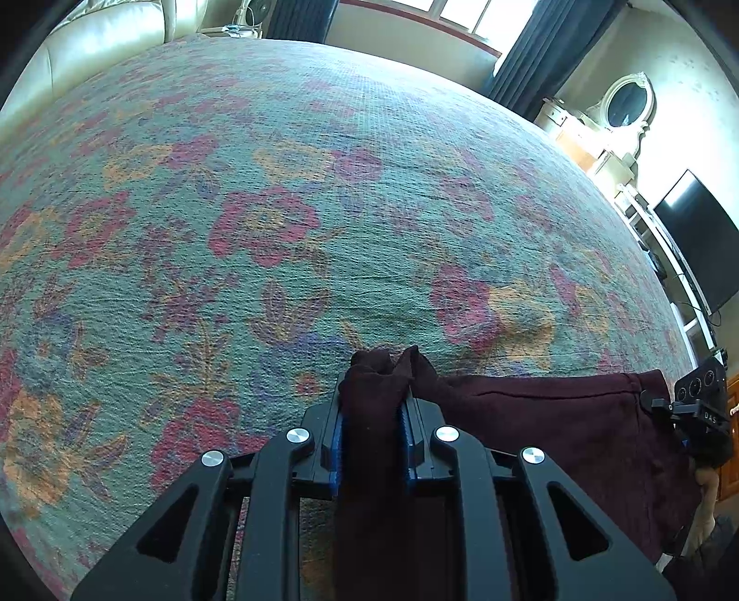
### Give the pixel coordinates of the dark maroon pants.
(554, 425)

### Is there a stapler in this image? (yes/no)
no

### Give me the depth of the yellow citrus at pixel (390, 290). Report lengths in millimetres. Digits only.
no yellow citrus visible

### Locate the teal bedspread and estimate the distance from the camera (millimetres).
(323, 208), 168 mm

